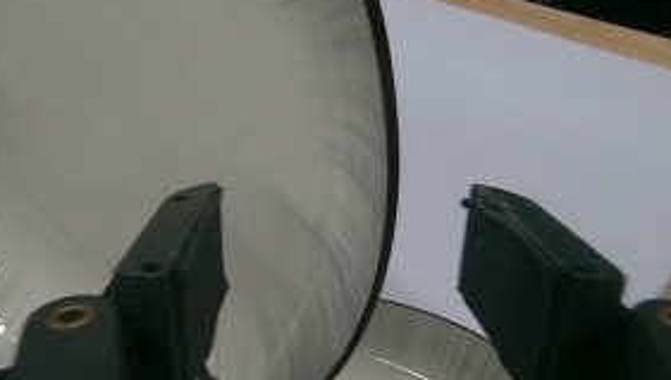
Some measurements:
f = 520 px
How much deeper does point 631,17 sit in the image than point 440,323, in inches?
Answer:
55.2in.
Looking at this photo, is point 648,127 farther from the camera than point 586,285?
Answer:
Yep.
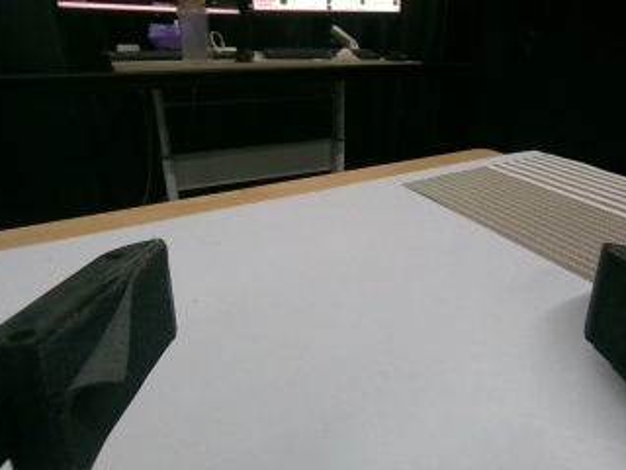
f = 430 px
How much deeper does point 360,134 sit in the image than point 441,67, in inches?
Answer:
28.1in.
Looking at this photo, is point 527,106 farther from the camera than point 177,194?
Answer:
Nope.
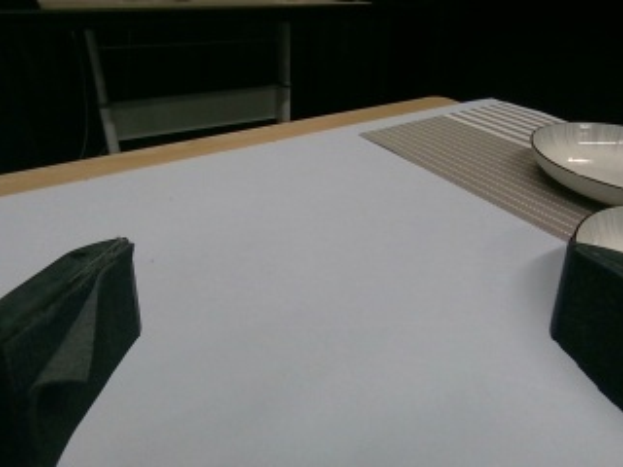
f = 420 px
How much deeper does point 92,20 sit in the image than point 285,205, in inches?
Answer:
22.5in.
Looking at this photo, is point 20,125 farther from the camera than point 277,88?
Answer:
Nope.
